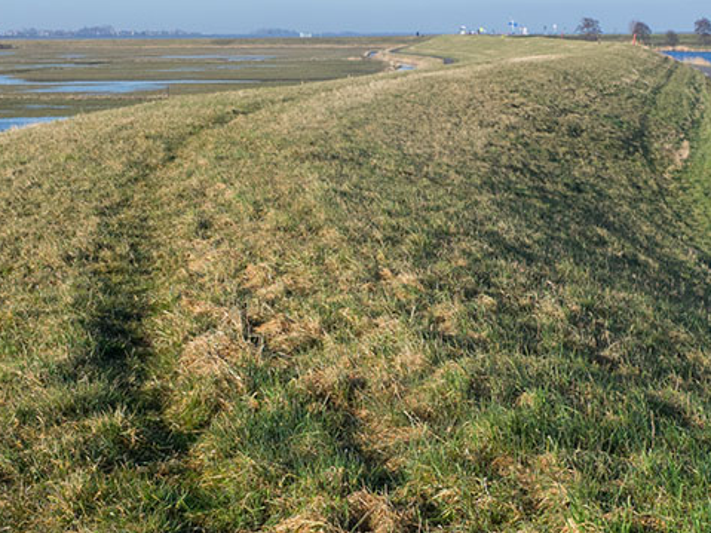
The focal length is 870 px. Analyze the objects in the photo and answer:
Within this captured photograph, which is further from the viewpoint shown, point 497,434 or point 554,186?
point 554,186

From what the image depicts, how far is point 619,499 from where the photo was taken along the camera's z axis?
4.35 meters

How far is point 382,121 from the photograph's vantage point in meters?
20.6

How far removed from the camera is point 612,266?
11.9 m

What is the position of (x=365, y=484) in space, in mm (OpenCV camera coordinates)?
(65, 1237, 4830)

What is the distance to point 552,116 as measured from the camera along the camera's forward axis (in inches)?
1109

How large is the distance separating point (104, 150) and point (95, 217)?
514 centimetres

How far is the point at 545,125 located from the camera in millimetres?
26283

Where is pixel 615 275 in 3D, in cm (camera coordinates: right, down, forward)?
(333, 13, 1095)

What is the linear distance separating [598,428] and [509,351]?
1556mm

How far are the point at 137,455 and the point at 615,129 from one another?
90.0 feet

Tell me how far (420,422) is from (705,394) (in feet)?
7.54

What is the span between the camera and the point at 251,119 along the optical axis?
2046 cm

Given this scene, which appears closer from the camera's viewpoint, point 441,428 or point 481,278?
point 441,428

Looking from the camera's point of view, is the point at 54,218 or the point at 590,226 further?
the point at 590,226

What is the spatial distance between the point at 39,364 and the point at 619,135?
2580cm

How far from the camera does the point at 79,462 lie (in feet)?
17.4

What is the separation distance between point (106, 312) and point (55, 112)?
5513cm

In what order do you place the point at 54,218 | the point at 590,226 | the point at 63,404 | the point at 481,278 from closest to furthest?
the point at 63,404
the point at 481,278
the point at 54,218
the point at 590,226

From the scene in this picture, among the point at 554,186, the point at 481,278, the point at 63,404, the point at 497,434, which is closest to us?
the point at 497,434

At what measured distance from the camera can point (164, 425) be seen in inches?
232

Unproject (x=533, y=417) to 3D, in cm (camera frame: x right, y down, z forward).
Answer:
(111, 94, 527)

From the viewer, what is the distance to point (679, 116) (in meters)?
39.7
